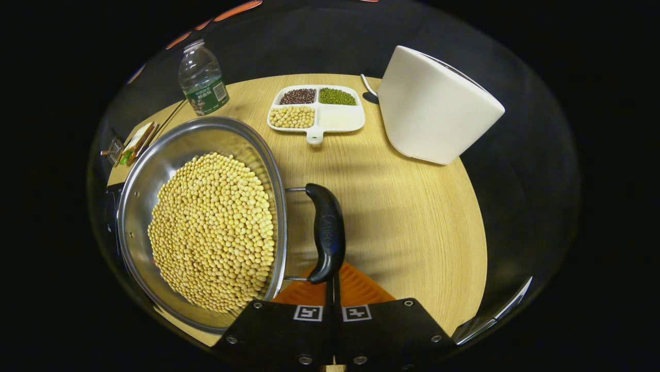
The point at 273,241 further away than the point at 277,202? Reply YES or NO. YES
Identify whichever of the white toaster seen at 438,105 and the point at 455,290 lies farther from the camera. the point at 455,290
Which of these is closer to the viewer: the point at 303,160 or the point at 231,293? the point at 231,293
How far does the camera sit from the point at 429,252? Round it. approximately 7 inches
